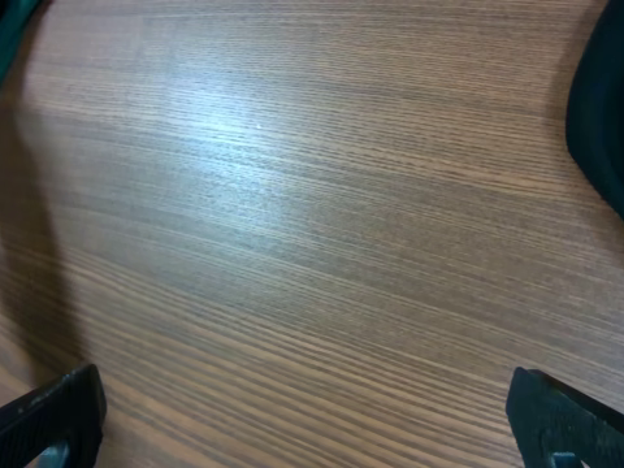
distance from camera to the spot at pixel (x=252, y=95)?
approximately 0.336 m
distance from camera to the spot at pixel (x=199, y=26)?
approximately 0.359 m
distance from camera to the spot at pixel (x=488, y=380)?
approximately 0.262 m
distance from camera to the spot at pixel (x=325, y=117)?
approximately 0.313 m
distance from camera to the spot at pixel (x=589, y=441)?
approximately 0.070 m
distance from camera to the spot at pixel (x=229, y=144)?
approximately 0.340 m
